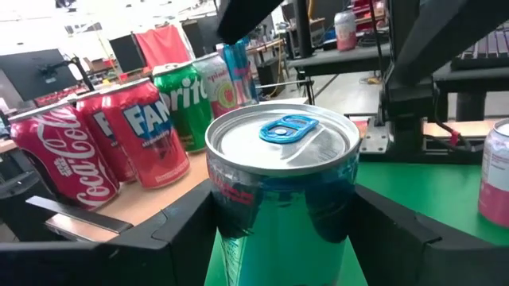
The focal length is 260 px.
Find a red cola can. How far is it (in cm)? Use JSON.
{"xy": [89, 102], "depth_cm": 29.7}
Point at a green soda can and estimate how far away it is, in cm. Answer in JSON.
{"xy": [177, 79], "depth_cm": 33.1}
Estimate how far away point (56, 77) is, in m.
2.647
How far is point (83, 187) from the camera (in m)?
0.278
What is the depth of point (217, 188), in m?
0.079
